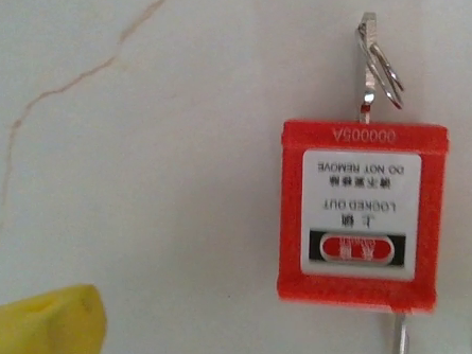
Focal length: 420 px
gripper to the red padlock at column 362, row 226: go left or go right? right
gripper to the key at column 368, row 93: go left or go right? right
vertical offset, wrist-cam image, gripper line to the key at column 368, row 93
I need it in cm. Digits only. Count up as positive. 3.7
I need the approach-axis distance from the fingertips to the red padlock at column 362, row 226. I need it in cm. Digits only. 1.2
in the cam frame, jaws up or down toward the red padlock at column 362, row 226 up
